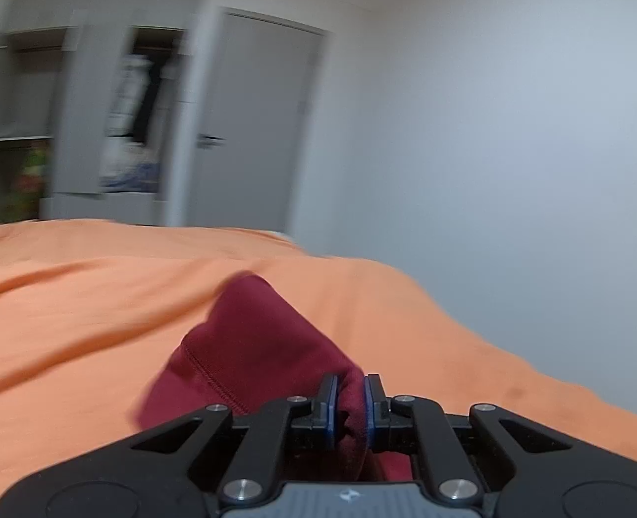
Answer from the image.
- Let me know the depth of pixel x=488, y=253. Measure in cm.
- Approximately 166.6 cm
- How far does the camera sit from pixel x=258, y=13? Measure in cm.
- Approximately 233.5 cm
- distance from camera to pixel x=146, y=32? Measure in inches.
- Approximately 82.8 in
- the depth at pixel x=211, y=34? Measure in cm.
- Approximately 227.1 cm
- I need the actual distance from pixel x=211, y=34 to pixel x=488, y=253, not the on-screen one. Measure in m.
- Approximately 2.362 m
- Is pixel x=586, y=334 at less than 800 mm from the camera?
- No
